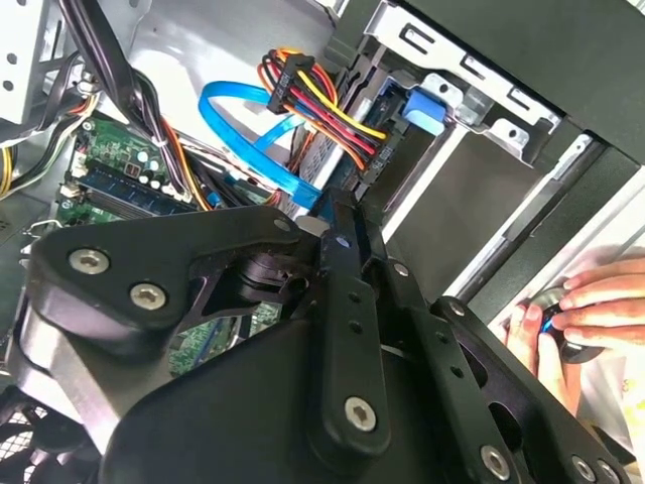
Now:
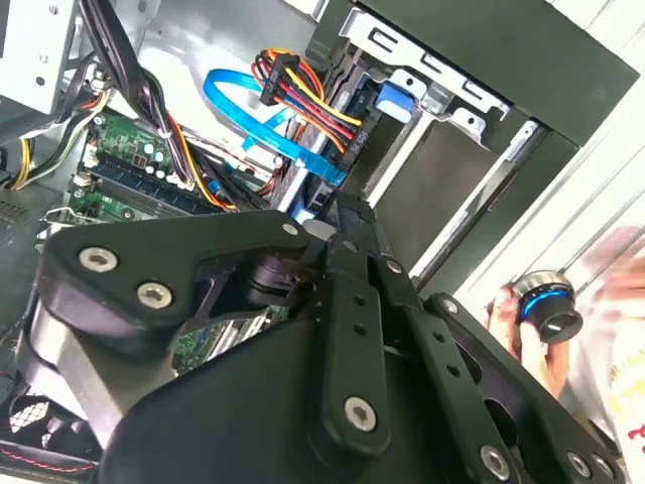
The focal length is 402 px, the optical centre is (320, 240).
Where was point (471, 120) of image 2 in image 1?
[512, 133]
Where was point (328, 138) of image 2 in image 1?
[344, 152]
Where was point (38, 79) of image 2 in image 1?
[6, 83]
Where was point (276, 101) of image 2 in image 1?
[286, 109]
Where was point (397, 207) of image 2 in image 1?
[413, 221]
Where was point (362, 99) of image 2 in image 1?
[384, 107]
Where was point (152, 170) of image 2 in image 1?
[147, 180]
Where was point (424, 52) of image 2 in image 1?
[465, 54]
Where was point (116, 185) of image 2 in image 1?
[107, 196]
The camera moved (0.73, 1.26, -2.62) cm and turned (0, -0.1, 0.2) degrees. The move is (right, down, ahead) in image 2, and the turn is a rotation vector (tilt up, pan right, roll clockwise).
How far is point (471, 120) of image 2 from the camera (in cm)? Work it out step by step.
Match in image 1: (512, 133)
Lens distortion: small
Corrected for the turn = (512, 133) rotated by (0, 0.1, -0.2) degrees = (512, 132)
Parallax in x = 512 − 471 = 41 px
Pixels from centre = 512 − 320 = 192 px
Depth = (focal length × move right − pixels from centre × move ahead) ÷ parallax = (402 × 0.73 − 192 × (-2.62)) ÷ 41 = (293.46 − (-503.04)) ÷ 41 = 796.5 ÷ 41 = 19.4 cm
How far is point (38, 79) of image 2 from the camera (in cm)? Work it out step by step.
Match in image 1: (6, 83)
Lens distortion: small
Corrected for the turn = (6, 83) rotated by (0, 0.1, -0.2) degrees = (7, 84)
Parallax in x = 7 − 38 = -31 px
Pixels from centre = 7 − 320 = -313 px
Depth = (focal length × move right − pixels from centre × move ahead) ÷ parallax = (402 × 0.73 − (-313) × (-2.62)) ÷ (-31) = (293.46 − 820.06) ÷ (-31) = -526.6 ÷ (-31) = 17.0 cm
